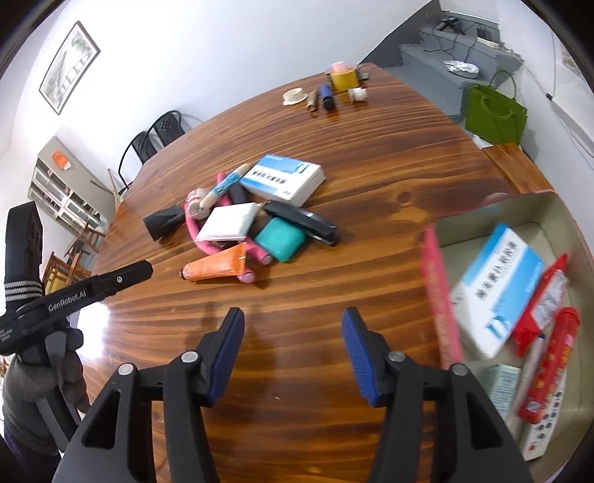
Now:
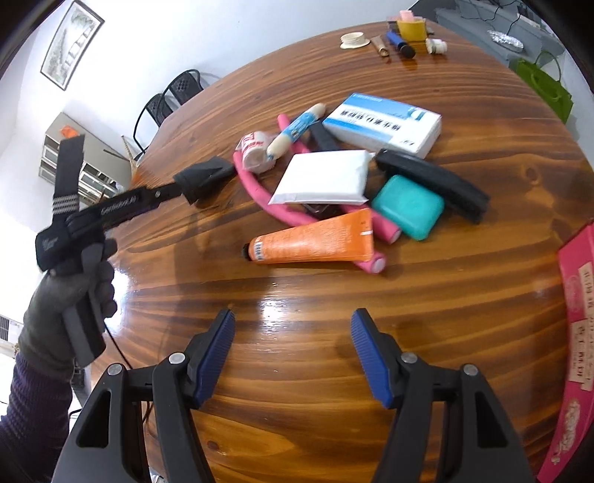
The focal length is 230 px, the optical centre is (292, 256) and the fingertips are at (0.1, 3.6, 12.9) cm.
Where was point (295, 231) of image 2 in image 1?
[206, 258]
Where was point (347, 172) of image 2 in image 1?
[237, 219]
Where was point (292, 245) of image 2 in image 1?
[203, 267]
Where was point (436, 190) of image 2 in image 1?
[298, 225]
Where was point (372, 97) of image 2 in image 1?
[277, 157]
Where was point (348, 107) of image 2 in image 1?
[258, 168]
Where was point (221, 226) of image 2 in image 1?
[173, 256]
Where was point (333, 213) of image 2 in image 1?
[233, 246]
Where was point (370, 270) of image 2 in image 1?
[243, 281]
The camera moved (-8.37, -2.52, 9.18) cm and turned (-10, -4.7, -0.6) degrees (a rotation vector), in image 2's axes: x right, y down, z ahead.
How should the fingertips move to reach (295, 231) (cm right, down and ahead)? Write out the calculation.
Match in image 1: (206, 258)
Lens distortion: too large to triangulate
Depth: about 17.6 cm
Right of the camera = (x - centre x) * depth / focal length = (295 - 292) * 17.6 / 230 = 0.2 cm
Down from the camera = (y - centre y) * depth / focal length = (231 - 256) * 17.6 / 230 = -1.9 cm
Offset = (right, down, depth) - fingertips = (0.2, -1.9, 17.6) - (0.1, 3.6, 12.9) = (0.1, -5.5, 4.7) cm
Between the fingers? no
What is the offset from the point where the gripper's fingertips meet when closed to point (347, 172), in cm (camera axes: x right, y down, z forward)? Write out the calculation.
Match in image 1: (237, 219)
Lens distortion: small
Corrected for the turn = (237, 219) rotated by (10, 4.7, 0.6) degrees = (255, 177)
Disparity in x = 255 - 347 = -92 px
Pixels from centre = 255 - 292 = -37 px
Depth = (focal length * move right - pixels from centre * move ahead) / disparity = (230 * (-8.37) - (-37) * 9.18) / (-92) = (-1925.1 - (-339.66)) / (-92) = -1585.44 / (-92) = 17.2 cm
Right of the camera: about 4.4 cm
Down from the camera: about -6.8 cm
Offset = (right, down, depth) - fingertips = (4.4, -6.8, 17.2) - (0.1, 3.6, 12.9) = (4.3, -10.4, 4.3) cm
Between the fingers? no
